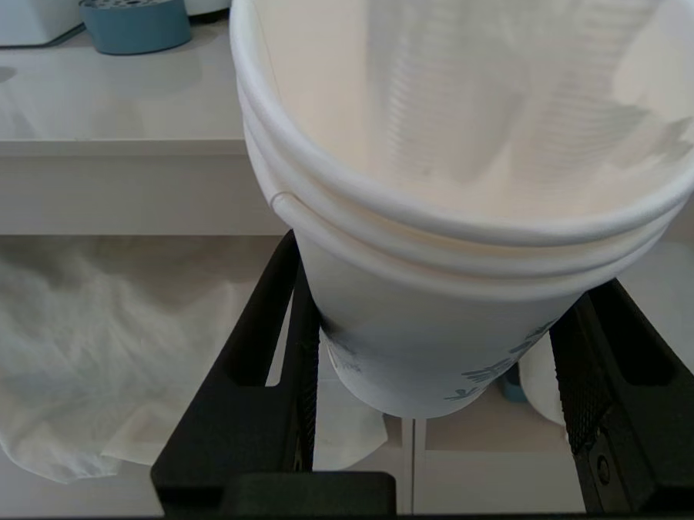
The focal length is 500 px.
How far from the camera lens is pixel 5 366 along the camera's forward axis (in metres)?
0.806

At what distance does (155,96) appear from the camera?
1.672ft

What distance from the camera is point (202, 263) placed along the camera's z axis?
30.22 inches

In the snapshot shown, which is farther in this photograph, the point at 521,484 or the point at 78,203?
the point at 521,484

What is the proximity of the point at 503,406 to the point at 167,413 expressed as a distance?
518 mm

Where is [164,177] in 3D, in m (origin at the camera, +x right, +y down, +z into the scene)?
(-0.161, -0.074, 0.461)

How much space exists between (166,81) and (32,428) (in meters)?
0.589

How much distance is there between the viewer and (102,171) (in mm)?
464

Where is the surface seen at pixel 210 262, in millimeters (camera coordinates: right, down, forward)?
(-198, 3, 761)

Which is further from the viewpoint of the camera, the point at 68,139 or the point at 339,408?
the point at 339,408

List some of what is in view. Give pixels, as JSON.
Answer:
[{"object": "cup", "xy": [480, 198]}]

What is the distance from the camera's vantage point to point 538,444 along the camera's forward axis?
724mm

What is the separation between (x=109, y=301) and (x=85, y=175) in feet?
1.065

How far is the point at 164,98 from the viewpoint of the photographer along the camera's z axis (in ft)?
1.656

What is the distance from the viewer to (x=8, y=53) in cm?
65.1

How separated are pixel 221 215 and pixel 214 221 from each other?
0.011m

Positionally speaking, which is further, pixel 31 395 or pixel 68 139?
pixel 31 395

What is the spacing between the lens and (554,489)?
0.769 meters
